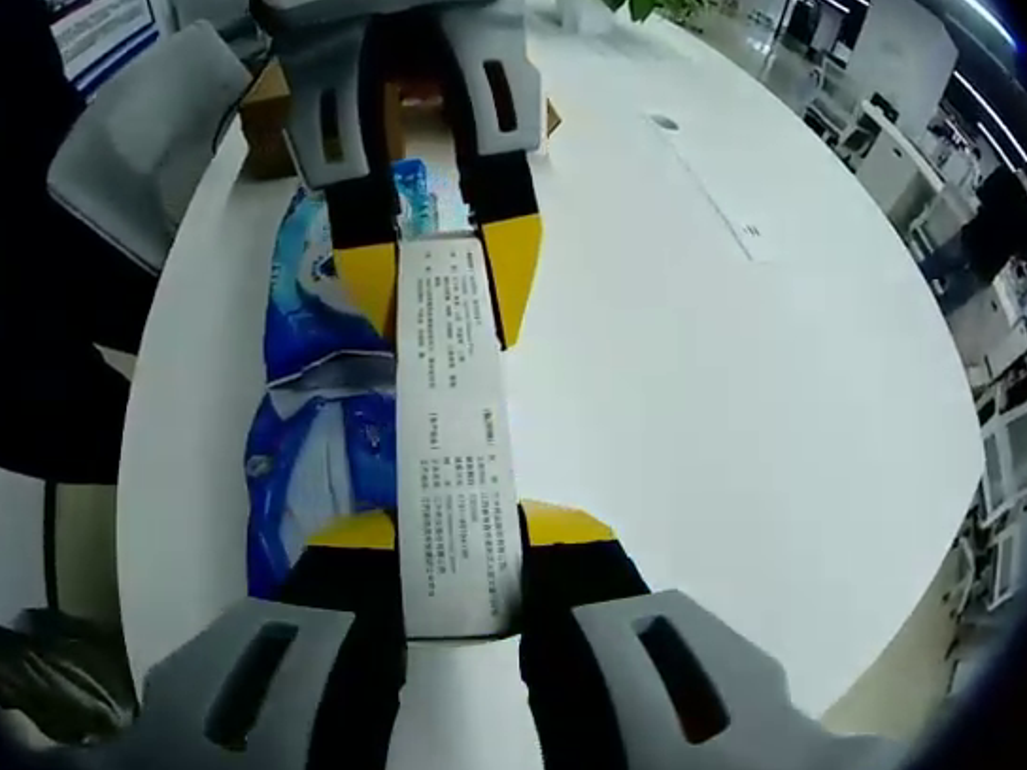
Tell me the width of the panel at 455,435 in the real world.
1.1 in.
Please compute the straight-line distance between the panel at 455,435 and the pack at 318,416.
4.3 in.
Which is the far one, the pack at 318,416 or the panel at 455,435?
The pack.
